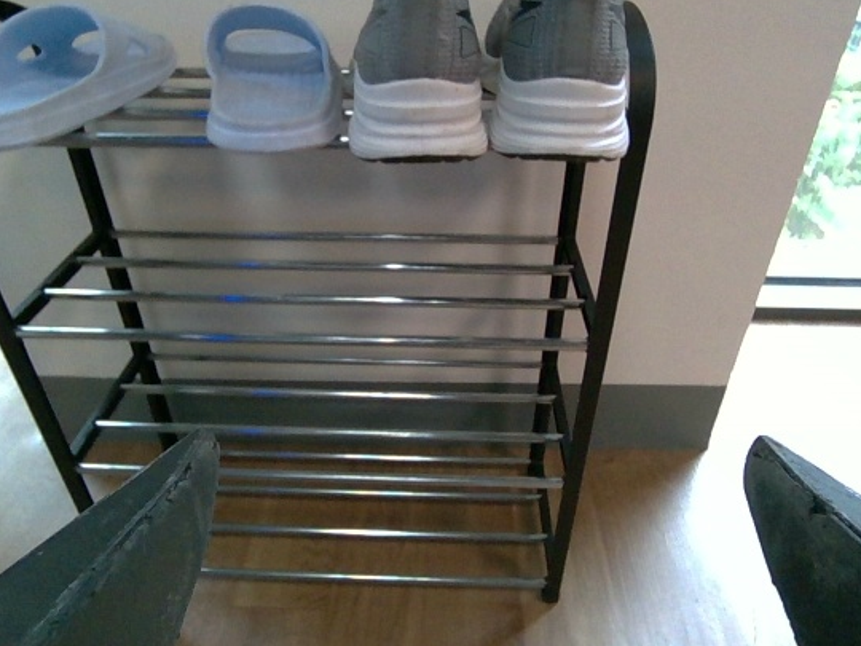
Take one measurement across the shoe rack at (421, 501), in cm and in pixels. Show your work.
True size ≈ 52.7 cm
Edges: (20, 387), (618, 298)
Size in the image = √((618 − 20)² + (387 − 298)²) = 605 px
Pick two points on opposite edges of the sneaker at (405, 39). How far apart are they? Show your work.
True size ≈ 7.4 cm
Edges: (359, 39), (477, 39)
Size in the image = 477 − 359 = 118 px
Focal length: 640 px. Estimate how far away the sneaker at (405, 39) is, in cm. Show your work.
Distance = focal length × true size / size in the image = 640 × 7.4 / 118 = 40.1 cm
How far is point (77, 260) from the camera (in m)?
0.60
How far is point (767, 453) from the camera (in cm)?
9.4
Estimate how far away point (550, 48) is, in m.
0.37
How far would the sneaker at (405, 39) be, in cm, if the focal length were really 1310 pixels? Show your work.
Distance = focal length × true size / size in the image = 1310 × 7.4 / 118 = 82.2 cm
